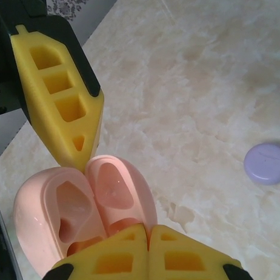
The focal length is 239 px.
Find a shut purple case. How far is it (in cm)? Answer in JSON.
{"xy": [266, 162], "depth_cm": 26.6}
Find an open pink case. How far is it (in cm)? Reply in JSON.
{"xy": [74, 212], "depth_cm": 8.9}
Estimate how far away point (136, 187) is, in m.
0.088
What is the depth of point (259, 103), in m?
0.317
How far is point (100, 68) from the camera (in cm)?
55.3
